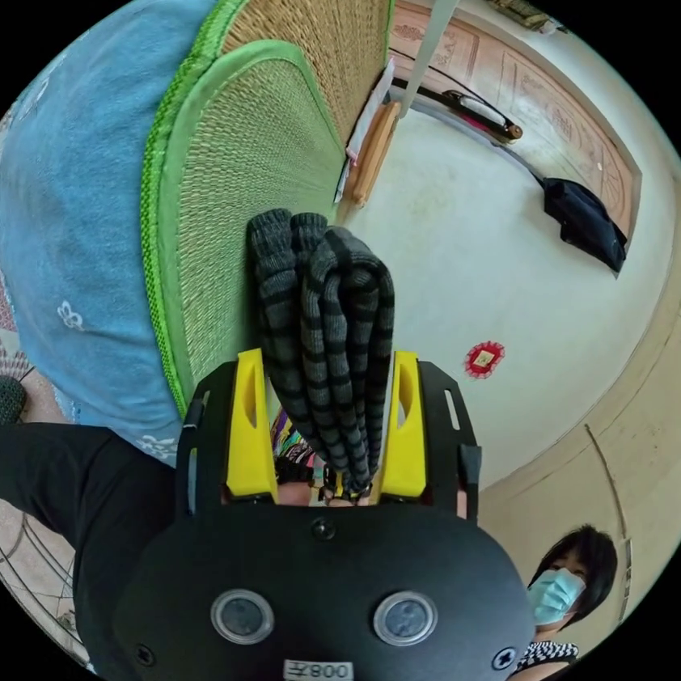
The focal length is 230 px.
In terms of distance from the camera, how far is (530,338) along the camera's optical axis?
3.276ft

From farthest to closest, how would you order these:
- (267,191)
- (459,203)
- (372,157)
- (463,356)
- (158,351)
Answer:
(463,356) → (459,203) → (372,157) → (267,191) → (158,351)

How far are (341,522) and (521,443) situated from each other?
2028mm

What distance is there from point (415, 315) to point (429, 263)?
25.6 centimetres

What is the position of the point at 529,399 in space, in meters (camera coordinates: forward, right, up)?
(1.159, 1.242, -0.358)

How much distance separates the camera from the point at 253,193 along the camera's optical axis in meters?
0.140

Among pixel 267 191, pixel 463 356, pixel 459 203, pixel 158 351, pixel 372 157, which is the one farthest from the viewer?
pixel 463 356

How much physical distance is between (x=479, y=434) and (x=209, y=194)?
1.794 meters

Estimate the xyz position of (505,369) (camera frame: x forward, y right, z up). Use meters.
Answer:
(1.103, 0.943, -0.146)

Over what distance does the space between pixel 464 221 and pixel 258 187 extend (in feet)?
3.210

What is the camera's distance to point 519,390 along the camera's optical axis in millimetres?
1141

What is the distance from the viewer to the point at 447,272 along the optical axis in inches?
36.82

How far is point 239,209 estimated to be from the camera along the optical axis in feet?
0.432

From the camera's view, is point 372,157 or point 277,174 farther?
point 372,157

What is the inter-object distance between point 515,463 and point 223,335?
2.218m

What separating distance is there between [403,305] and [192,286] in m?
1.017

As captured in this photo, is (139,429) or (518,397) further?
(518,397)

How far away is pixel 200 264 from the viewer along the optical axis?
0.368ft

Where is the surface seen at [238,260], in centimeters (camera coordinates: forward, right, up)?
(16.0, -7.8, 6.4)

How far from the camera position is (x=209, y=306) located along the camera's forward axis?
13.7 centimetres

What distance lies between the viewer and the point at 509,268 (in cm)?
87.0

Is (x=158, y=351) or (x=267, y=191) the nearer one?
(x=158, y=351)

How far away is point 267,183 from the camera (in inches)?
6.00
